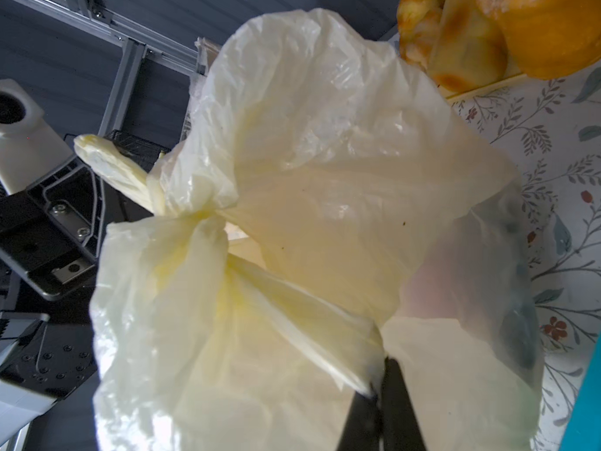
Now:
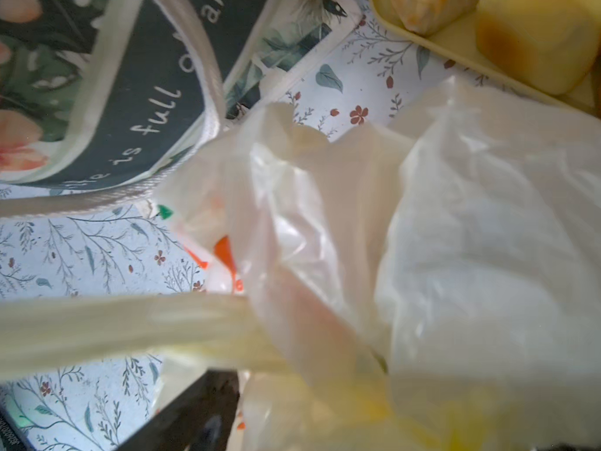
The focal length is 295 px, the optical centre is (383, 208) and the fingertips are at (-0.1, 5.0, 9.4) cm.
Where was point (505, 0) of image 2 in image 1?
[436, 62]
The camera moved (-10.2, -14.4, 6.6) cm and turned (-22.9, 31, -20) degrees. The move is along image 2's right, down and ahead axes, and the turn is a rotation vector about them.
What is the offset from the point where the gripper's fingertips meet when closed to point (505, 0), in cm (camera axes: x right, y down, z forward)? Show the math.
Same point in image 1: (436, 62)
Lens distortion: small
Corrected for the turn = (436, 62) rotated by (22.9, -31, 20) degrees = (355, -124)
Disparity in x = 355 − 505 = -150 px
Pixels from centre = 355 − 383 = -28 px
Depth = (focal length × move right − pixels from centre × move ahead) ÷ disparity = (295 × (-10.2) − (-28) × 6.6) ÷ (-150) = (-3009 − (-184.8)) ÷ (-150) = -2824.2 ÷ (-150) = 18.8 cm
Right of the camera ≈ 7.8 cm
Down from the camera ≈ -12.4 cm
Offset = (right, down, depth) − fingertips = (7.8, -12.4, 18.8) − (-0.1, 5.0, 9.4) = (7.9, -17.4, 9.4) cm
Between the fingers? no
